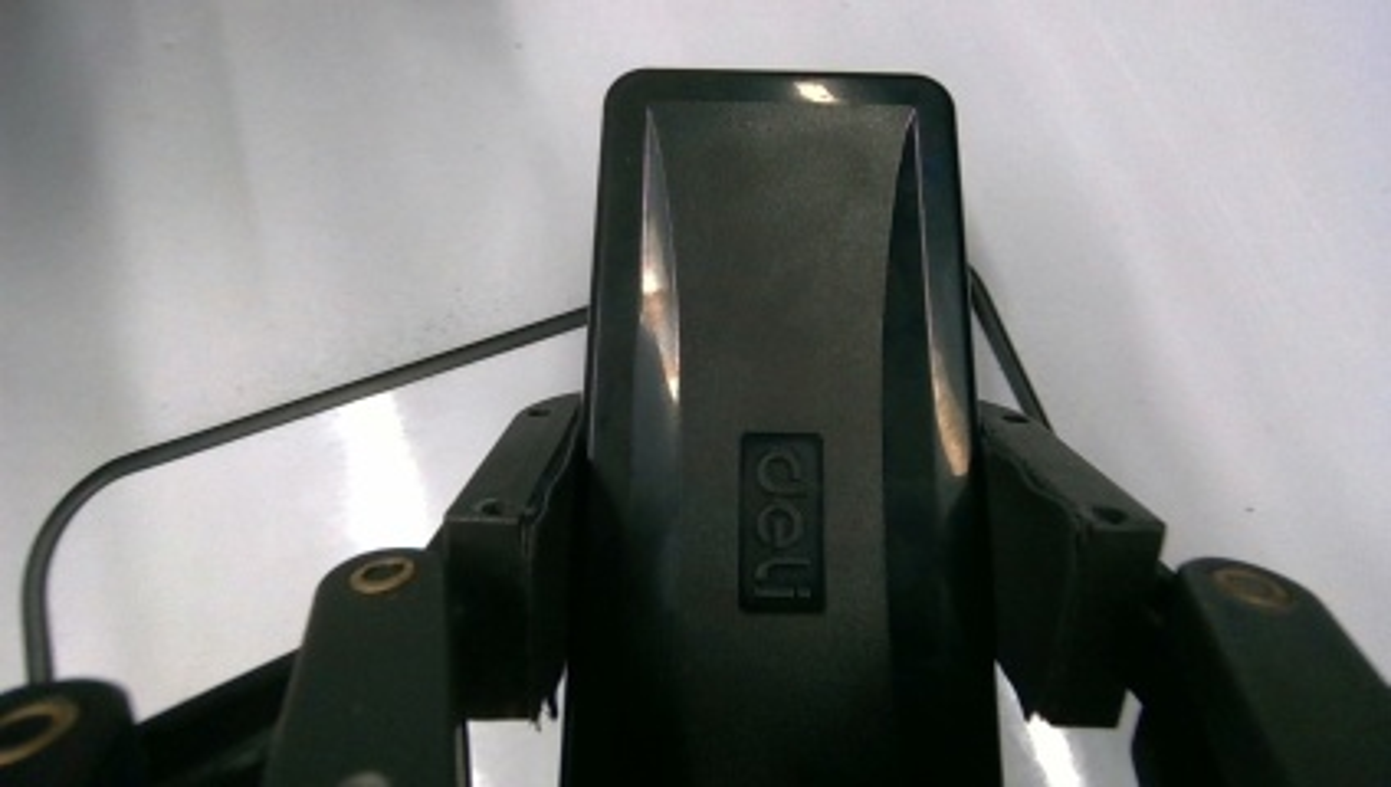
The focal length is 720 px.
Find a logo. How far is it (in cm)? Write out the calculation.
Pixel: (779, 457)
Edge pixels: (780, 434), (780, 611)
Size in pixels = 611 - 434 = 177 px
Real size: about 1.9 cm
Distance = focal length * real size / size in pixels = 720 * 1.9 / 177 = 7.7 cm
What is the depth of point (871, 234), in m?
0.084
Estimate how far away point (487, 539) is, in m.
0.062
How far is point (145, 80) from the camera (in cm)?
14.1
